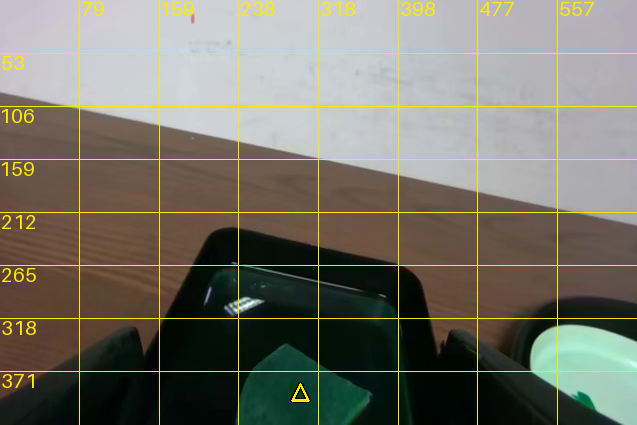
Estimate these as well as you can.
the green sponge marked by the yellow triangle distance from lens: 23.8 cm.
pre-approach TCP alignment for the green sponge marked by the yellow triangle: Right by 0.5 cm, down by 13.3 cm.
